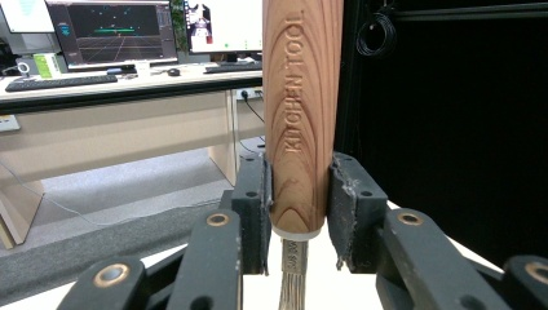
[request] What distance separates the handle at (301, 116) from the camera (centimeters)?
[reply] 9.2 cm
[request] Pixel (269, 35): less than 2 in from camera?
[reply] Nope
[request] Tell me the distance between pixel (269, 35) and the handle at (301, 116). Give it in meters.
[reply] 0.028 m
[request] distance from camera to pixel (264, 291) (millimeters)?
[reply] 419 mm
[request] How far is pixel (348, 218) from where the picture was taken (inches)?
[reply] 3.3 in
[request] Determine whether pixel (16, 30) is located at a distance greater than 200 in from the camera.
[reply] Nope
